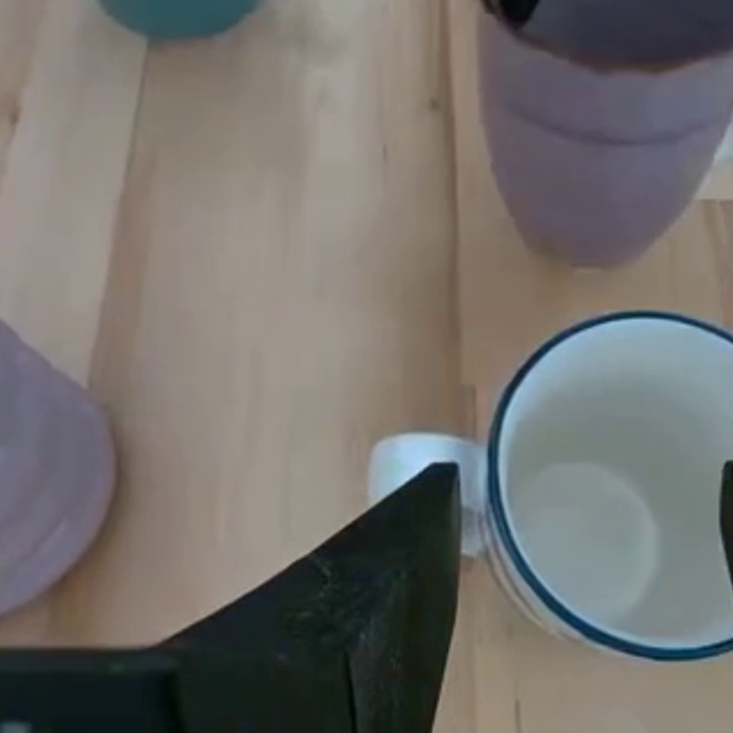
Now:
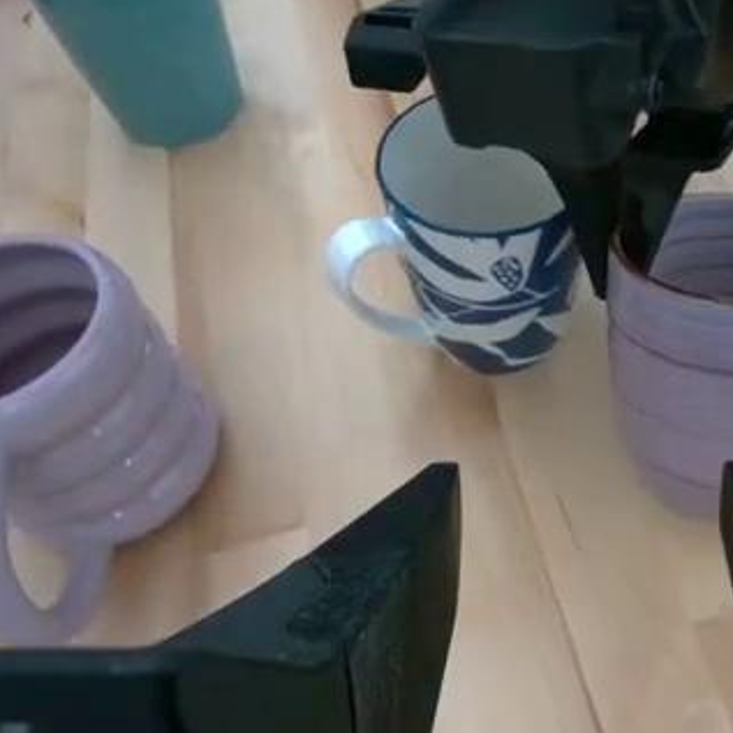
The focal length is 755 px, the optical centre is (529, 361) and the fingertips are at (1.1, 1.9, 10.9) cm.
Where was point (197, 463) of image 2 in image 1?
[88, 517]
